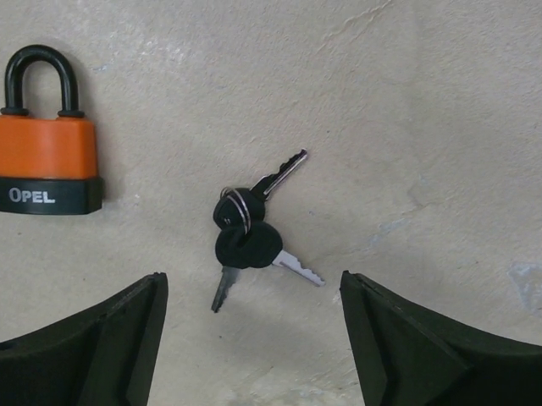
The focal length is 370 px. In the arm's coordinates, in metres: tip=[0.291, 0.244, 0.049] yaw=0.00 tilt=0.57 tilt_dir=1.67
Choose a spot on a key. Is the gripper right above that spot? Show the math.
Key: at (239, 209)
Where the gripper would land: (258, 252)
Error right in the picture ~ -0.009 m
Error up in the picture ~ 0.021 m
Picture right, in the arm's axes = (cos(yaw), sin(yaw)) = (cos(0.00), sin(0.00)) = (1.000, 0.000)
Picture up, in the arm's axes = (-sin(yaw), cos(yaw)) = (0.000, 1.000)
Move = error right * picture right + error up * picture up = -0.009 * (1.000, 0.000) + 0.021 * (0.000, 1.000) = (-0.009, 0.021) m
Goal = tip + move = (0.291, 0.244) + (-0.009, 0.021) = (0.282, 0.265) m
Length of the move = sqrt((-0.009)**2 + 0.021**2) = 0.023 m
Lined up (within 0.02 m)? 0.023 >= 0.02, so no
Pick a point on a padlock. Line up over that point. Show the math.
Padlock: at (45, 181)
Where the gripper would land: (258, 252)
Error right in the picture ~ -0.091 m
Error up in the picture ~ 0.035 m
Picture right, in the arm's axes = (cos(yaw), sin(yaw)) = (cos(0.00), sin(0.00)) = (1.000, 0.000)
Picture up, in the arm's axes = (-sin(yaw), cos(yaw)) = (0.000, 1.000)
Move = error right * picture right + error up * picture up = -0.091 * (1.000, 0.000) + 0.035 * (0.000, 1.000) = (-0.091, 0.035) m
Goal = tip + move = (0.291, 0.244) + (-0.091, 0.035) = (0.200, 0.279) m
Length of the move = sqrt((-0.091)**2 + 0.035**2) = 0.097 m
Lined up before the move (within 0.02 m)? 0.097 >= 0.02, so no
